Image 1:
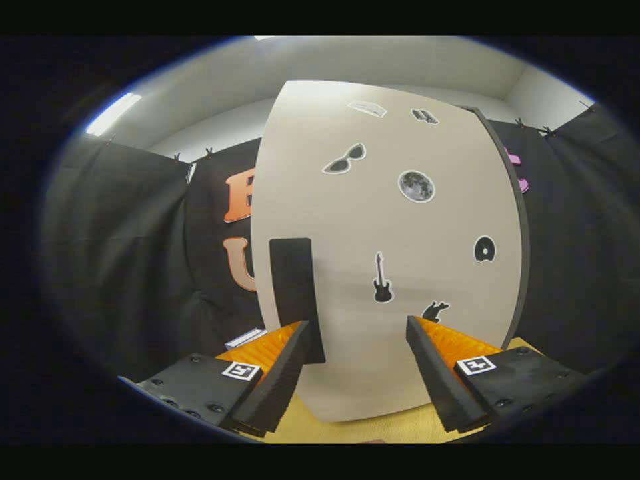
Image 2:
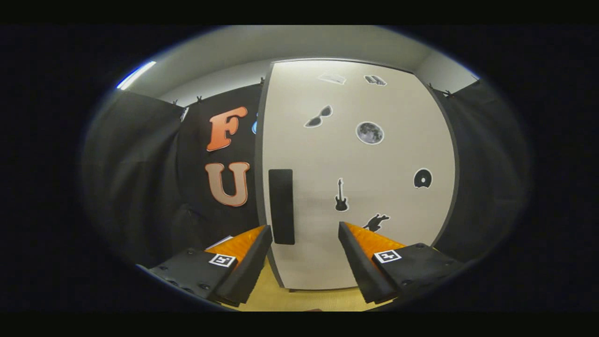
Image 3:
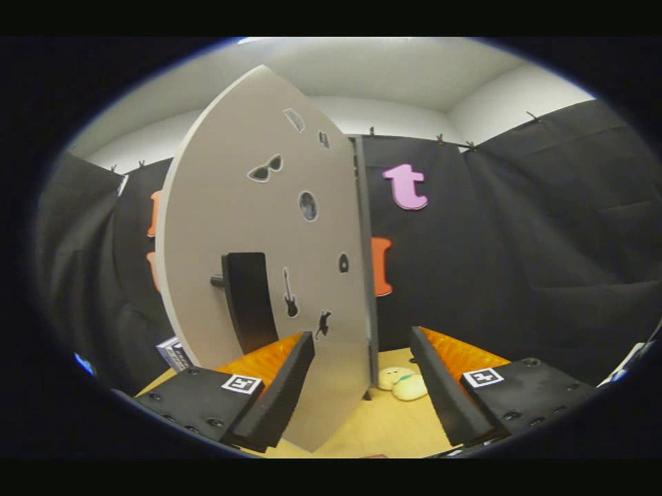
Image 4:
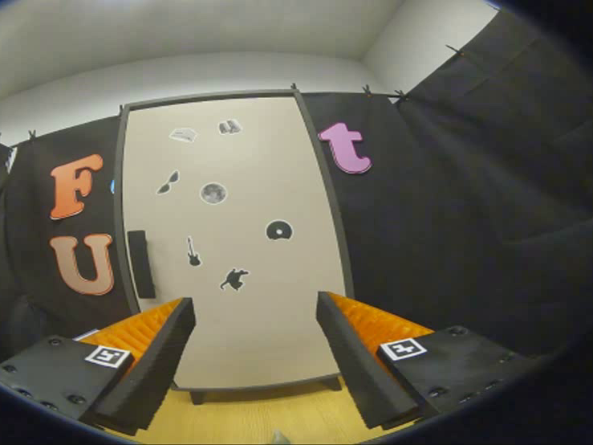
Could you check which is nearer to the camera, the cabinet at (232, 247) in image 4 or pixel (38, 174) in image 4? the cabinet at (232, 247) in image 4
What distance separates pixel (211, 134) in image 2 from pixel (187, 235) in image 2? 850 mm
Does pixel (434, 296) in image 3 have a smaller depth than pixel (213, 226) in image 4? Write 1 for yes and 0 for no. 0
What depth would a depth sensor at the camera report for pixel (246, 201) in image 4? 444 mm
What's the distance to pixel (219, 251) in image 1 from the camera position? 997 mm
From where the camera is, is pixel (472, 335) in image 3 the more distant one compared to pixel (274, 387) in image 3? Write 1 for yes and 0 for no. 1
